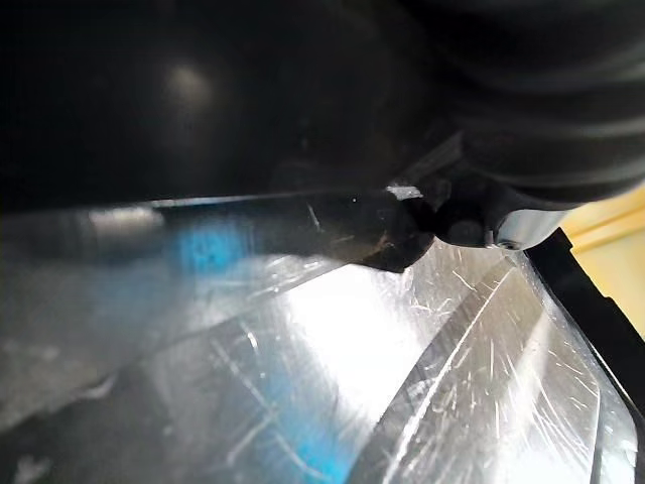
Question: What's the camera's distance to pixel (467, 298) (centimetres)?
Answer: 11.0

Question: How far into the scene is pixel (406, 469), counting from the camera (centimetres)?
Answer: 6.3

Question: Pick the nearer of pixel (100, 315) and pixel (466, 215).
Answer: pixel (100, 315)

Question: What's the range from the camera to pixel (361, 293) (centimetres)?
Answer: 7.6

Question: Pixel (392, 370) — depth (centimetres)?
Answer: 7.1

